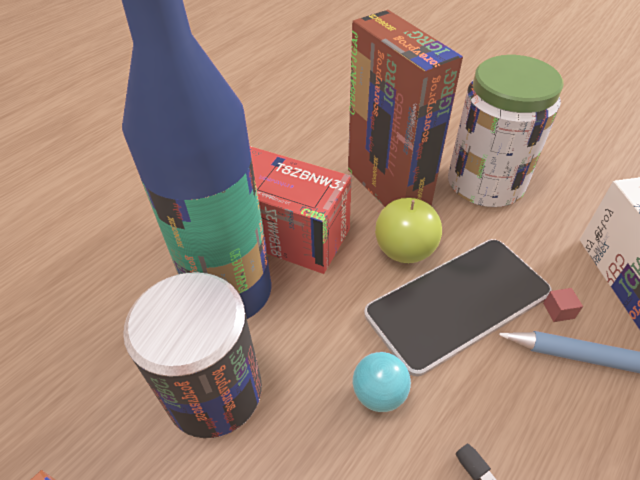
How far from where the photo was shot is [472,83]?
0.464m

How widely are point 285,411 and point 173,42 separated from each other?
0.266m

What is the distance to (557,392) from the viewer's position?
38.3cm

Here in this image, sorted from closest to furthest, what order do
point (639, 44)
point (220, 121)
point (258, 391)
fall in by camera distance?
point (220, 121)
point (258, 391)
point (639, 44)

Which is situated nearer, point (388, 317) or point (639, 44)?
point (388, 317)

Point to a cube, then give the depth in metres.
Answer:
[562,305], 0.412 metres

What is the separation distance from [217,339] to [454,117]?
1.474ft

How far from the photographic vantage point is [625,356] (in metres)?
0.384

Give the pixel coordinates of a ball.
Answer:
(381, 382)

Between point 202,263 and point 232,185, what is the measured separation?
0.240 ft

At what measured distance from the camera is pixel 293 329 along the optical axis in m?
0.424

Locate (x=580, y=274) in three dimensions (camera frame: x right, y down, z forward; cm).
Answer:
(23.9, 3.2, 45.6)

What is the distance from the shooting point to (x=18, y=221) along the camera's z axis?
51.5cm

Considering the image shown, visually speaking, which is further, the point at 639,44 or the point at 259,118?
the point at 639,44

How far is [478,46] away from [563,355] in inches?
20.01

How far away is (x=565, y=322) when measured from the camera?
424 millimetres

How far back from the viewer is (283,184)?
1.434 ft

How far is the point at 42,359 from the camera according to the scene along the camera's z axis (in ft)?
1.346

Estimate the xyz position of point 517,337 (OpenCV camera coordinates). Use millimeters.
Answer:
(160, 79, 402)
